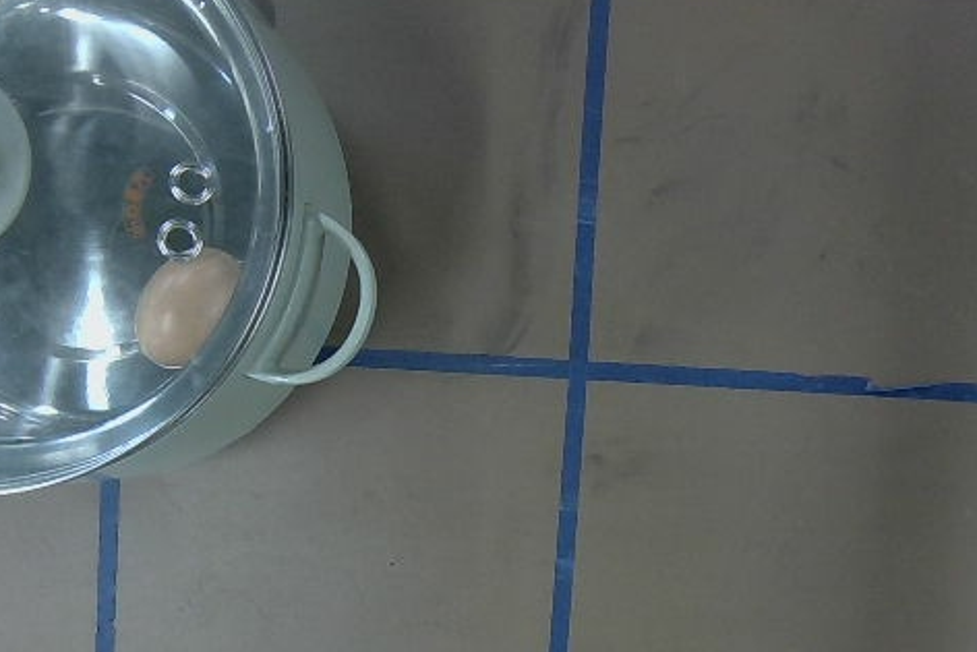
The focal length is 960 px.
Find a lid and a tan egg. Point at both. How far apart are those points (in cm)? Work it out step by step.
Lid: at (75, 174), depth ≈ 42.9 cm
Tan egg: at (185, 294), depth ≈ 42.1 cm
Difference across the image ≈ 7.7 cm
Depth difference = 42.9 − 42.1 = 0.8 cm
Total distance = √(difference across the image² + depth difference²) = √(7.7² + 0.8²) = 7.7 cm
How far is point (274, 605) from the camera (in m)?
0.512
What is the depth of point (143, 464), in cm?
40.7
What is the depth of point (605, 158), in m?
0.492
